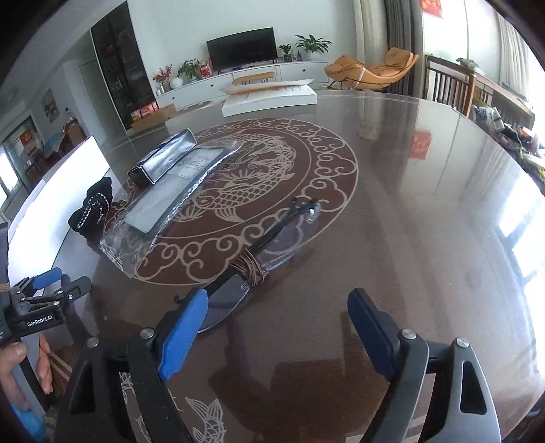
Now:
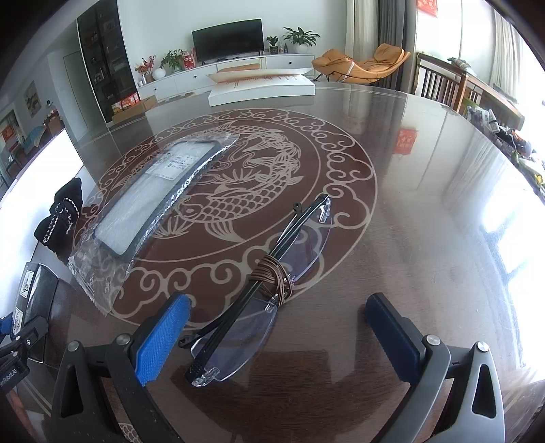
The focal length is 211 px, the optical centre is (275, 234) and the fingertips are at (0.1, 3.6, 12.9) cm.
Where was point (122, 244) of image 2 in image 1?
[148, 225]
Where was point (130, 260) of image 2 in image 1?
[154, 237]
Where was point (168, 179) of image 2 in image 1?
[185, 177]
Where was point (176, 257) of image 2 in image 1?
[191, 234]
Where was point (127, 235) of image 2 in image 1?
[152, 218]
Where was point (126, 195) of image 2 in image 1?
[151, 190]
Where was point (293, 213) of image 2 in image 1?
[283, 200]
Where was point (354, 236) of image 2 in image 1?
[330, 217]
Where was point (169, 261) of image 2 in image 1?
[185, 237]
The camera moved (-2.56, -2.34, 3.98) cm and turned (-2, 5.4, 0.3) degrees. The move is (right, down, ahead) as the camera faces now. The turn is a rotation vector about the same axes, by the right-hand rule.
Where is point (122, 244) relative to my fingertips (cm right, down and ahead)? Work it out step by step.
Match in image 1: (148, 225)
Lens distortion: too large to triangulate
Estimated depth ≈ 14.0 cm
Right of the camera ≈ -12.7 cm
Down from the camera ≈ 0.8 cm
Offset = (right, down, depth) - fingertips = (-12.7, 0.8, 14.0) - (0.1, 3.6, 12.9) = (-12.8, -2.8, 1.1) cm
If I closed now, would that point be between the fingertips? no
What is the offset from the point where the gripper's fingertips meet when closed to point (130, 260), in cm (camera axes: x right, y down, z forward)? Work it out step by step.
Match in image 1: (154, 237)
Lens distortion: too large to triangulate
Estimated depth ≈ 13.5 cm
Right of the camera ≈ -11.3 cm
Down from the camera ≈ 2.0 cm
Offset = (right, down, depth) - fingertips = (-11.3, 2.0, 13.5) - (0.1, 3.6, 12.9) = (-11.4, -1.6, 0.6) cm
If I closed now, would that point be between the fingertips? no
